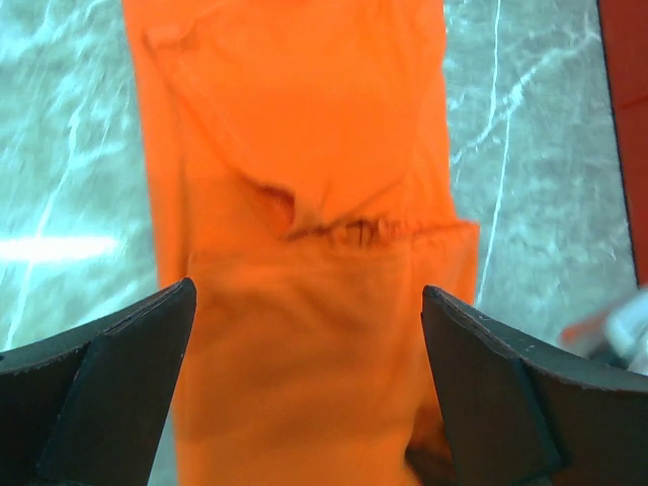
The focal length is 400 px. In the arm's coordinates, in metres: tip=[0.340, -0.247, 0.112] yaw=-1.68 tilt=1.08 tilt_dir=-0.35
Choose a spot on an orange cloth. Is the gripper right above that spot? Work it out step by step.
Orange cloth: at (294, 113)
Going straight down, the gripper lands at: (248, 296)
Gap right in the image ≈ 0.023 m
Gap up in the image ≈ 0.114 m
Image right, in the arm's axes = (cos(yaw), sin(yaw)) = (cos(-1.68), sin(-1.68)) = (-0.109, -0.994)
Image up, in the arm's axes = (-sin(yaw), cos(yaw)) = (0.994, -0.109)
Move = gap right * image right + gap up * image up = 0.023 * (-0.109, -0.994) + 0.114 * (0.994, -0.109) = (0.111, -0.035) m
Target = tip + move = (0.340, -0.247) + (0.111, -0.035) = (0.451, -0.282) m
Length of the move = sqrt(0.111^2 + (-0.035)^2) = 0.116 m
Lined up (within 0.02 m)? 0.116 >= 0.02, so no
